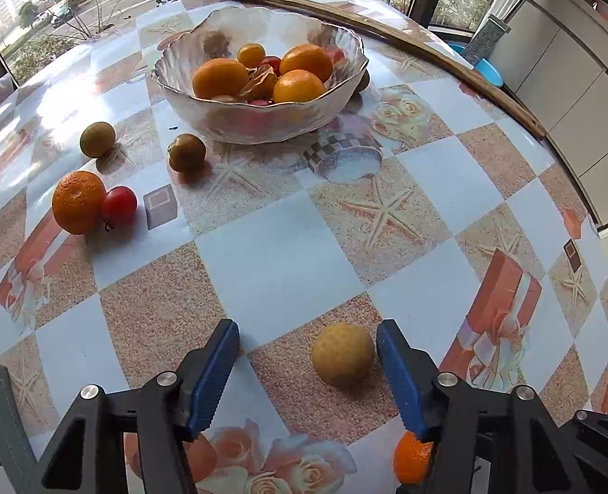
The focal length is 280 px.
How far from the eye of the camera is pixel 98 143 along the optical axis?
0.143 m

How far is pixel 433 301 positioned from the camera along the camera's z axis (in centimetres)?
13.6

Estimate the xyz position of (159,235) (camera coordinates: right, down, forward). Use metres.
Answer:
(-0.079, -0.006, 0.138)

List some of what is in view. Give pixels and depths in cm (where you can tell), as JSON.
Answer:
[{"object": "long wooden stick", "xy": [394, 34], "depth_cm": 21.3}, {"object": "glass bowl", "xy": [258, 123]}, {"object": "yellow round fruit", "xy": [342, 355], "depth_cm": 10.7}, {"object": "red tomato", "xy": [119, 205], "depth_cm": 12.6}]

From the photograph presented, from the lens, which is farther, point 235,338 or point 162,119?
point 162,119

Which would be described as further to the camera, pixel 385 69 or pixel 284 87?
pixel 385 69

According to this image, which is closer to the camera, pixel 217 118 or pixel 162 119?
pixel 217 118

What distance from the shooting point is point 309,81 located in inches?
5.50

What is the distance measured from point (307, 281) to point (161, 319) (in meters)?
0.076

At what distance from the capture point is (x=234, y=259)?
137 millimetres

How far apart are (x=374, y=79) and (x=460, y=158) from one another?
96 mm

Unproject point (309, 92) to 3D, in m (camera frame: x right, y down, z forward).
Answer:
(0.003, -0.087, 0.140)

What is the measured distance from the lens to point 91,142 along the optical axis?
14.0 cm

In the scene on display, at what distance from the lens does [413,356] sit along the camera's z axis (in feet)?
0.289

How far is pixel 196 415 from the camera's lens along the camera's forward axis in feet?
0.208

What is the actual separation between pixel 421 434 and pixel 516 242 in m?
0.159

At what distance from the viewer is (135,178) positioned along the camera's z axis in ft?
0.493
